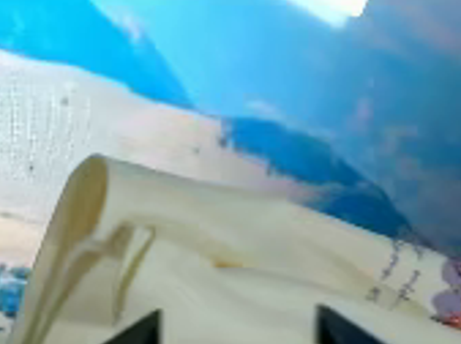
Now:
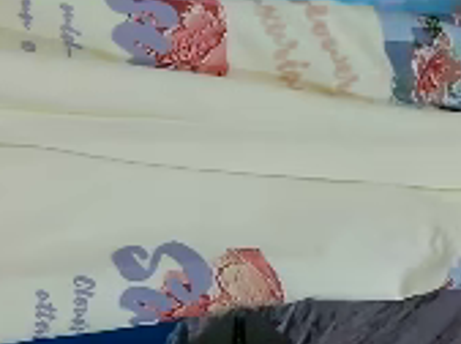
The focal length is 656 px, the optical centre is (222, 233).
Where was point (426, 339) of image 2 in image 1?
out of view
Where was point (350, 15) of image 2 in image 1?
out of view
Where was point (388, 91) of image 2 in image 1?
out of view
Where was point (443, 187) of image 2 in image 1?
out of view
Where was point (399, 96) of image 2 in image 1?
out of view
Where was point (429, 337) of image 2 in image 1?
out of view
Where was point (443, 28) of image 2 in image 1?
out of view
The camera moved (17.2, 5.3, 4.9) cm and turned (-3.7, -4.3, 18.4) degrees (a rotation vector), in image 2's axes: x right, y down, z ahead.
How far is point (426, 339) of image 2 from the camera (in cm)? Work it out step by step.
Same point in image 1: out of view, so can't triangulate
Estimated depth ≈ 41.3 cm
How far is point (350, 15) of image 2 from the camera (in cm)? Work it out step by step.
Same point in image 1: out of view, so can't triangulate
Estimated depth ≈ 31.4 cm
